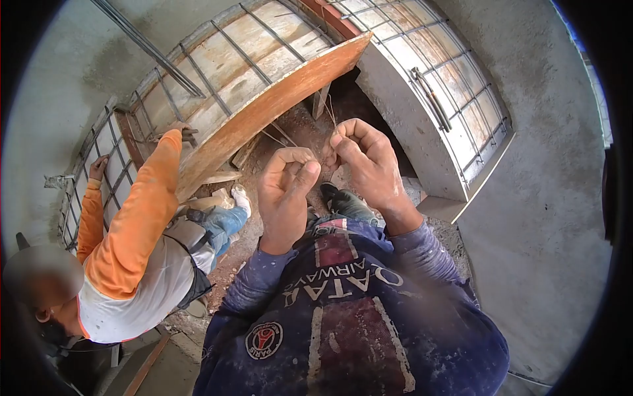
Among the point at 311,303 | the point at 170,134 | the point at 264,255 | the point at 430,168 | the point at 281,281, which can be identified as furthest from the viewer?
the point at 430,168

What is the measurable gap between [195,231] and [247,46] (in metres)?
0.682

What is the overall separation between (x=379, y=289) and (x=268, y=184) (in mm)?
204

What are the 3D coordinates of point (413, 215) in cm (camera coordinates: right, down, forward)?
(14.6, 3.0, 25.6)

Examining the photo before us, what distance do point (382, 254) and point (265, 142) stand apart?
1.208m

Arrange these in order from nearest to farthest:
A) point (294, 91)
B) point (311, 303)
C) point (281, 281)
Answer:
point (311, 303) < point (281, 281) < point (294, 91)

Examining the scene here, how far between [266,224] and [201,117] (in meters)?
0.528

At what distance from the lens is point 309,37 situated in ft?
1.816

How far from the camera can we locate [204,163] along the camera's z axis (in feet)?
1.702

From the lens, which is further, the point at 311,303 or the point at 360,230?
the point at 360,230

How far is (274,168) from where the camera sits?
0.263 metres

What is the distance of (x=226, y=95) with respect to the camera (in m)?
0.565

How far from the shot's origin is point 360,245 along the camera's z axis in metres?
0.389

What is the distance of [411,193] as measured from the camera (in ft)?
4.604

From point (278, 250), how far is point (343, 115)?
125.3 cm

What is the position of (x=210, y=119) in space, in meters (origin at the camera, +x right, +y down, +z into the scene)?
(-0.326, -0.244, 0.577)

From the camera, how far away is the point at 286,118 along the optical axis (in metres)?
1.310

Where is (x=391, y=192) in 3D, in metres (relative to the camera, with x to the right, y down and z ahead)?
(0.103, -0.003, 0.240)

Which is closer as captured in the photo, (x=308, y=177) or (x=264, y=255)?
(x=308, y=177)

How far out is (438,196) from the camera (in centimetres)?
67.4

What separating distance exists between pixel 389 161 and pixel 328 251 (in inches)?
8.86

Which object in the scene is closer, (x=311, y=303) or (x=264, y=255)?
(x=311, y=303)

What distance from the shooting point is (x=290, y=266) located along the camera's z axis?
14.96 inches
